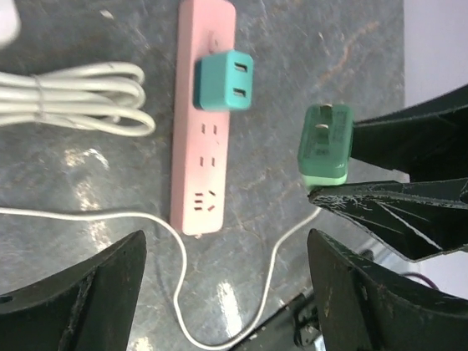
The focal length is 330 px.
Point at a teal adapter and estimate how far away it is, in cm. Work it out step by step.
Pixel: (223, 74)
Opposite edges: (223, 53), (223, 110)
Size in the image = 110 − 53 = 57 px
Actual size ≈ 4.0 cm
Distance from the camera = focal length × actual size / size in the image = 330 × 4.0 / 57 = 23.2 cm
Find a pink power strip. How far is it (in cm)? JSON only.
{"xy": [206, 17], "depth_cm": 26.5}
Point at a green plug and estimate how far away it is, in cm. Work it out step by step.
Pixel: (323, 155)
Opposite edges: (321, 185), (329, 104)
Size in the image = √((329 − 321)² + (185 − 104)²) = 81 px
Actual size ≈ 4.6 cm
Distance from the camera = focal length × actual size / size in the image = 330 × 4.6 / 81 = 18.7 cm
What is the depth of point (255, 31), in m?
0.336
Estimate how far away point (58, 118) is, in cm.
21.2
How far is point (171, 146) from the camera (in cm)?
29.4
